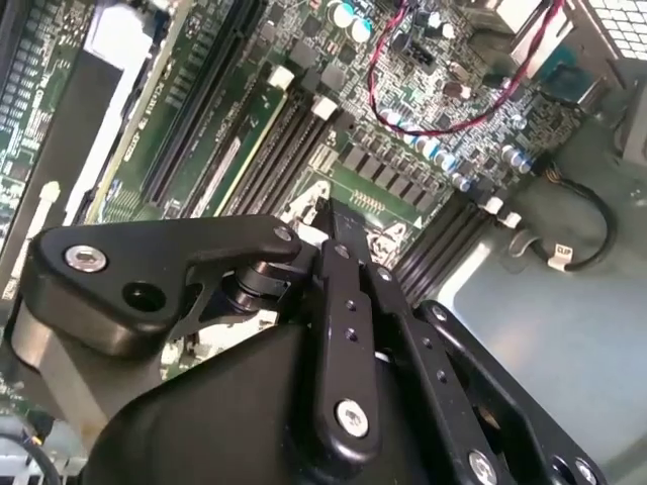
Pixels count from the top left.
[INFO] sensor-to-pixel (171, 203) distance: 0.18 m
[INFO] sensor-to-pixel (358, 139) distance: 0.19 m
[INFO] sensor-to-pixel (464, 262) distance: 0.26 m
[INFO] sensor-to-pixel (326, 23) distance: 0.15 m
